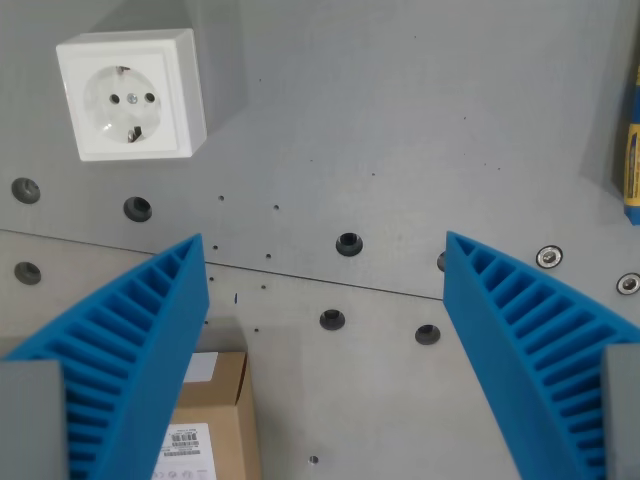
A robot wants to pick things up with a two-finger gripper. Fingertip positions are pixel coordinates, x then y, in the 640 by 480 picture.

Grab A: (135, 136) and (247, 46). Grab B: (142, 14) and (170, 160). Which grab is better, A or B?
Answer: B

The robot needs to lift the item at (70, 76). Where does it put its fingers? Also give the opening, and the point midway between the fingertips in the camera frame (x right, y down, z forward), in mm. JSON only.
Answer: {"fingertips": [[146, 161], [148, 16]], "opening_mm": 81, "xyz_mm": [-99, -86, 342]}

